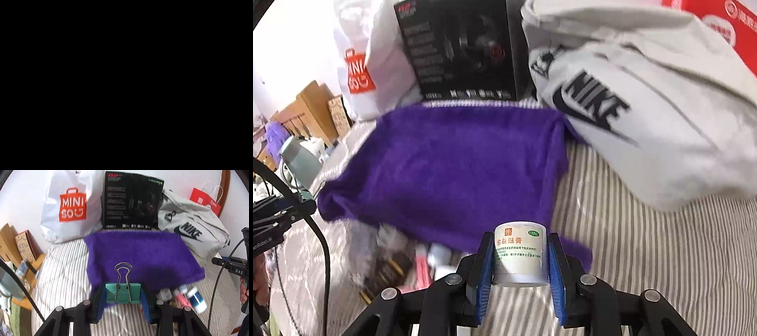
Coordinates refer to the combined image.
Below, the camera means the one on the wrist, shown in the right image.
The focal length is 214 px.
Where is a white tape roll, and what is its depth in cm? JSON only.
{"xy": [520, 254], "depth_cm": 9.6}
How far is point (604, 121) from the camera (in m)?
0.22
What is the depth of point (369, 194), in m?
0.27
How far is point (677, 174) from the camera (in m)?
0.16
